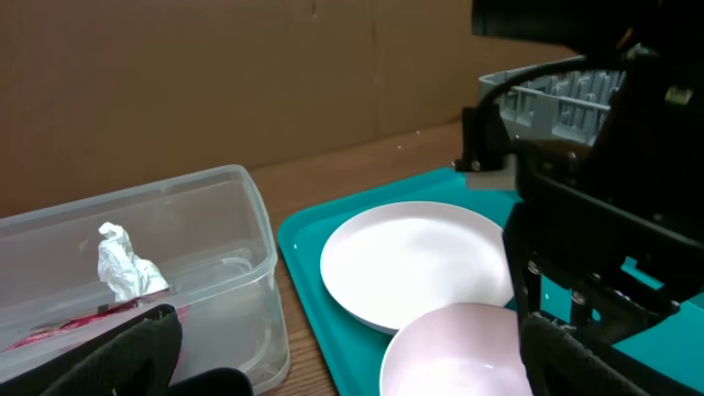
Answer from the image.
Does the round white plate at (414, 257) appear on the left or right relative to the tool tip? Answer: right
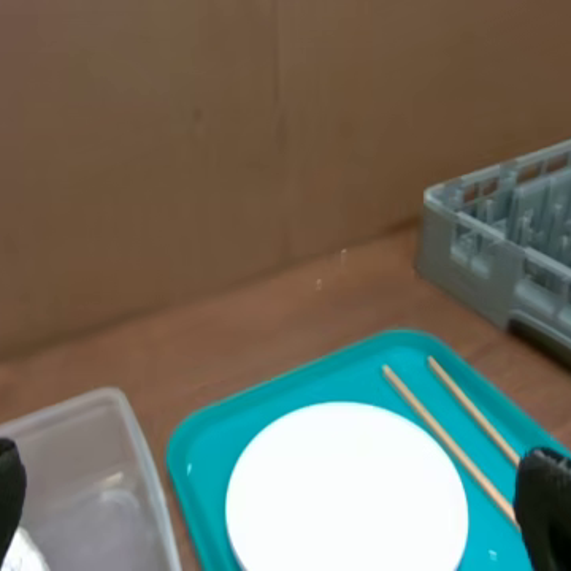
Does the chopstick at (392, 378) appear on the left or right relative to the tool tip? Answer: right
